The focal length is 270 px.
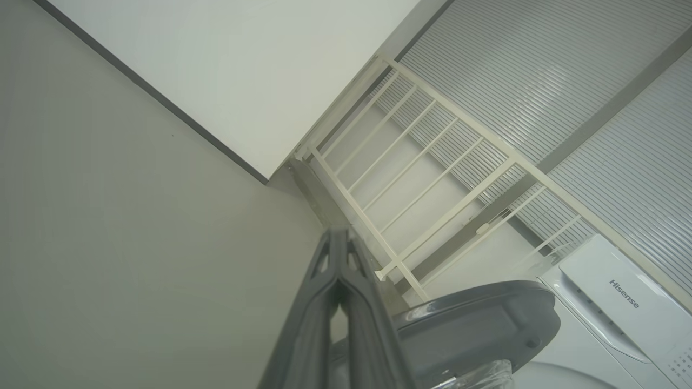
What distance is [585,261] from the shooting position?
1.495ft

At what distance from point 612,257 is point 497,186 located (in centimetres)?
102.7

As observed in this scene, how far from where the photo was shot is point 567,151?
1304mm

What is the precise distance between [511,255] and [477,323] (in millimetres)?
1334

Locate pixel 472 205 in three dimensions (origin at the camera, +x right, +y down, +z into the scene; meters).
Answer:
(0.687, -0.011, 1.439)

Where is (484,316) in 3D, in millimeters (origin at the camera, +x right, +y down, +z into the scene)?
(117, 94, 223)

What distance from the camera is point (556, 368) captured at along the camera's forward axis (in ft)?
1.494

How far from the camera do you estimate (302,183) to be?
1.903 m

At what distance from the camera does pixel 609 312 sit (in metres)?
0.420

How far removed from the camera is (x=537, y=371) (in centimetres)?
46.9

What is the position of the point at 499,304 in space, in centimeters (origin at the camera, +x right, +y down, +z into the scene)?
(13.3, 8.5, 22.8)

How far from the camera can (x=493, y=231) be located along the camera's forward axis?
1.380 m

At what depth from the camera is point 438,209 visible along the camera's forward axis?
1515 mm

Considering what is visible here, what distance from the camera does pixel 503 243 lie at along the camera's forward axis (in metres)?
1.356
